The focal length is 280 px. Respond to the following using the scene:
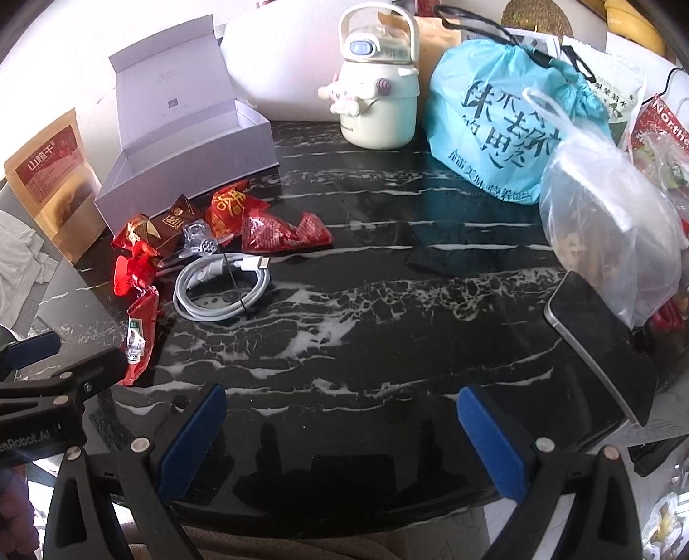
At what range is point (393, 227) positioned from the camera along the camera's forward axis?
0.228 m

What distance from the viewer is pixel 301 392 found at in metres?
0.142

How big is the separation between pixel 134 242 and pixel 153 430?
0.543ft

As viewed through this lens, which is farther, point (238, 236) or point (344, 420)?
point (238, 236)

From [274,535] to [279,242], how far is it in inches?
7.56

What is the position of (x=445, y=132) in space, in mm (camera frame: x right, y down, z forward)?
(117, -174, 276)

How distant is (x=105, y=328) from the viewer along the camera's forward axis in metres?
0.170

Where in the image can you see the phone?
(602, 338)

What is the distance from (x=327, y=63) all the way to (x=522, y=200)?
340 millimetres

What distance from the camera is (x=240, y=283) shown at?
7.63 inches

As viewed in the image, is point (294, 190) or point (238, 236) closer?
point (238, 236)

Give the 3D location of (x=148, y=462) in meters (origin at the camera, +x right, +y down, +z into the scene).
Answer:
(-0.055, 0.049, 0.050)

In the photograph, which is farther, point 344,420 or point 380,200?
point 380,200

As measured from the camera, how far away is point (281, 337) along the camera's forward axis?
165 mm

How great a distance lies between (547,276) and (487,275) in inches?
2.50

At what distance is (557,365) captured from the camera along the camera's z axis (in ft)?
0.463

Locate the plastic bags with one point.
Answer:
(606, 215)

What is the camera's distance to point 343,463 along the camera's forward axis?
11.7 cm

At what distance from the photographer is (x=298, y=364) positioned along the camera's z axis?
15.3 centimetres
